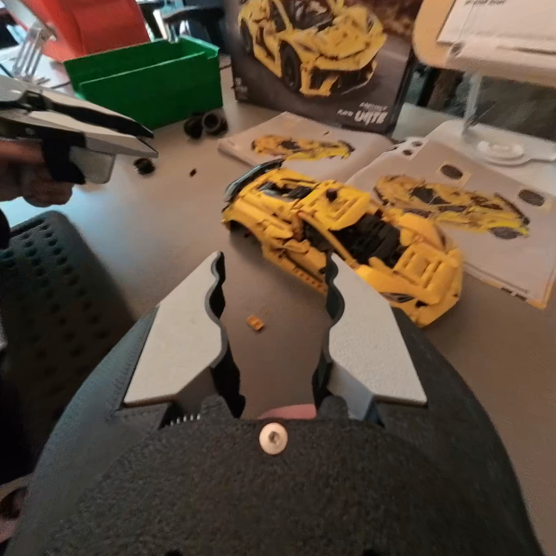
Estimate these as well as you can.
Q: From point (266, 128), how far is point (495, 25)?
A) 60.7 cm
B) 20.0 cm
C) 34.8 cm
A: C) 34.8 cm
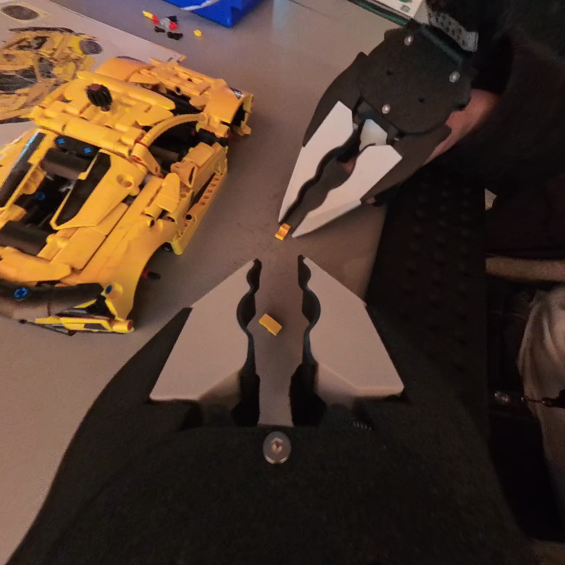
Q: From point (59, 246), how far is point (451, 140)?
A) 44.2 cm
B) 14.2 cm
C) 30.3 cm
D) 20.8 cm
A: C) 30.3 cm
